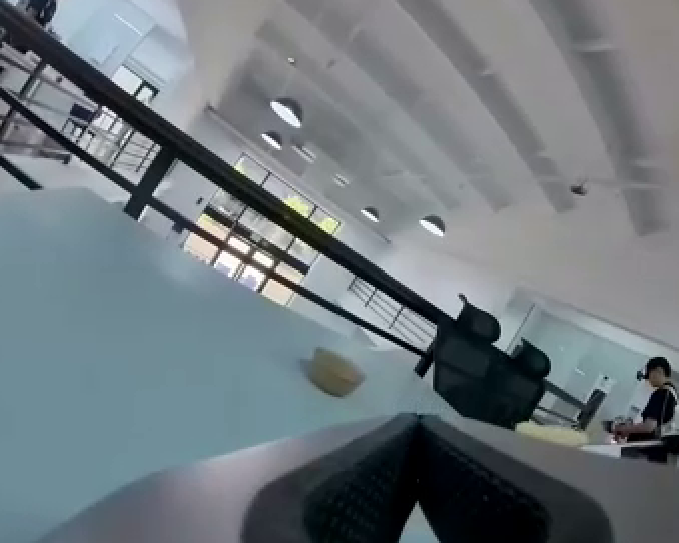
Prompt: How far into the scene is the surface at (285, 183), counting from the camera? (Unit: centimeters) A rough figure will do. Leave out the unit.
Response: 743

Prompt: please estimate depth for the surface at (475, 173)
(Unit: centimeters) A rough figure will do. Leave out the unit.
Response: 485

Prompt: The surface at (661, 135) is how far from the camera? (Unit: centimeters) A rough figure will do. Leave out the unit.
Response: 178

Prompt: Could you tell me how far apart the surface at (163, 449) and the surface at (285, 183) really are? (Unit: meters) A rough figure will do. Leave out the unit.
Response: 7.63

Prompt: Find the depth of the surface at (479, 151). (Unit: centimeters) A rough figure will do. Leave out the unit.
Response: 432

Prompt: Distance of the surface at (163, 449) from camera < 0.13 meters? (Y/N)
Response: N

